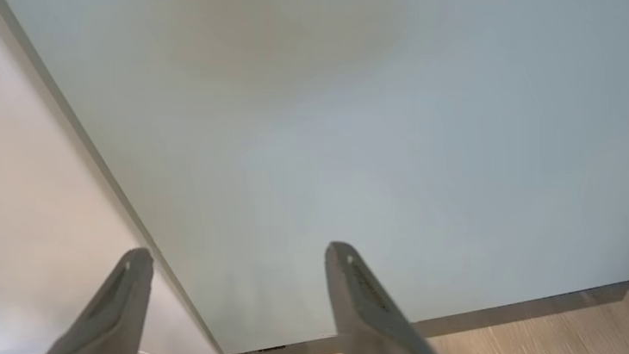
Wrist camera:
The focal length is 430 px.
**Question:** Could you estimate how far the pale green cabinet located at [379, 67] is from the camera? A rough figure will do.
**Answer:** 24 centimetres

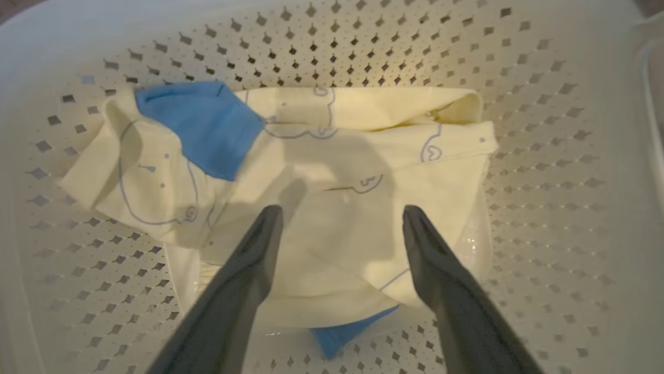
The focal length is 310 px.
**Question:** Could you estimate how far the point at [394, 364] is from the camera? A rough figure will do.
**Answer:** 20 centimetres

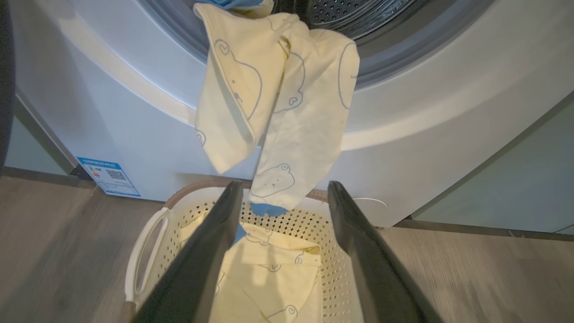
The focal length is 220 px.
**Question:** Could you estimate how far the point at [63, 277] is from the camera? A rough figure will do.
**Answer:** 35 centimetres

